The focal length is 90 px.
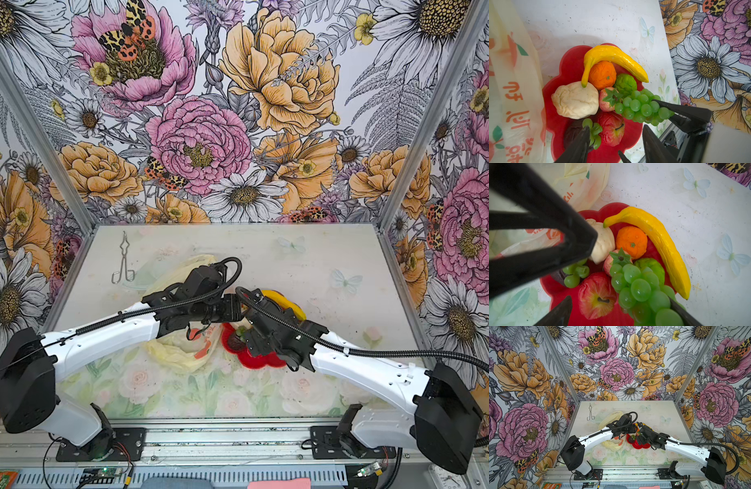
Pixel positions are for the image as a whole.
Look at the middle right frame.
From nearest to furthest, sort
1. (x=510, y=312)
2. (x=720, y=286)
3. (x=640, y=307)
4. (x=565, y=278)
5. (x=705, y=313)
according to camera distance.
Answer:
(x=640, y=307)
(x=565, y=278)
(x=510, y=312)
(x=705, y=313)
(x=720, y=286)

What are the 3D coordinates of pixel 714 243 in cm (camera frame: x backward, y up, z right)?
(-27.1, 1.6, 28.6)

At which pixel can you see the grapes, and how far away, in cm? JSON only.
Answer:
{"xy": [639, 287], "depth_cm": 8.2}

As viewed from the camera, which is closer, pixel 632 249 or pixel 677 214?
pixel 632 249

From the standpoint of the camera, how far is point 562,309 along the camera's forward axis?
7.6cm

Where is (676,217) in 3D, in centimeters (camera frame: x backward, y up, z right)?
(-27.1, 8.8, 17.4)

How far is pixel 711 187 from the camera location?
31.8 cm

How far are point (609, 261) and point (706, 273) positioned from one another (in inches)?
10.86

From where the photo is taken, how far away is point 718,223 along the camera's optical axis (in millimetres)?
289

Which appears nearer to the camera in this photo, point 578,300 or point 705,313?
point 578,300

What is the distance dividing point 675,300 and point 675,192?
1.048ft

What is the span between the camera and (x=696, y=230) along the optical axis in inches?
10.68

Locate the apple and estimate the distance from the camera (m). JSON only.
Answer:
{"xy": [597, 297], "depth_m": 0.138}

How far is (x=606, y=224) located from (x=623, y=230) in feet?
0.12

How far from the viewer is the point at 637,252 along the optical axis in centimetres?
17.6

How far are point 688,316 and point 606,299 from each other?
0.10 meters

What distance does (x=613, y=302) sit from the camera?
141 mm

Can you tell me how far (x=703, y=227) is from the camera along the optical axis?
0.28 meters

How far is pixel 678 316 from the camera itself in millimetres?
67
